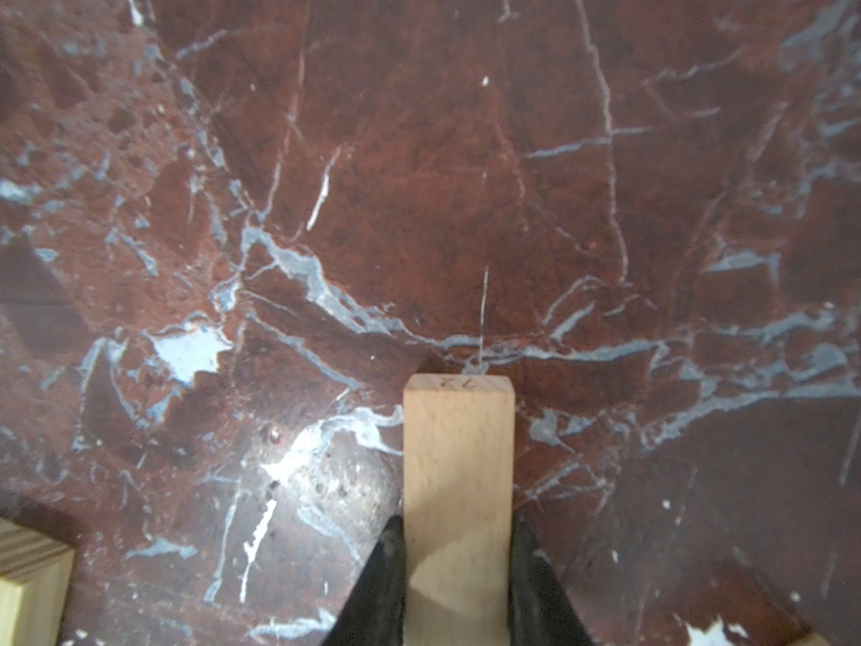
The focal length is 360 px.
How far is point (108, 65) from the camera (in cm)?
9.3
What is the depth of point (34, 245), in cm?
10.0
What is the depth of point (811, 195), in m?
0.08
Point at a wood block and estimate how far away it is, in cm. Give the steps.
Position in the image: (460, 409)
Endpoints: (404, 510), (511, 510)
Size in pixels = 511 - 404 = 107 px
Actual size ~ 2.4 cm
Depth = focal length * actual size / size in pixels = 360 * 2.4 / 107 = 8.1 cm
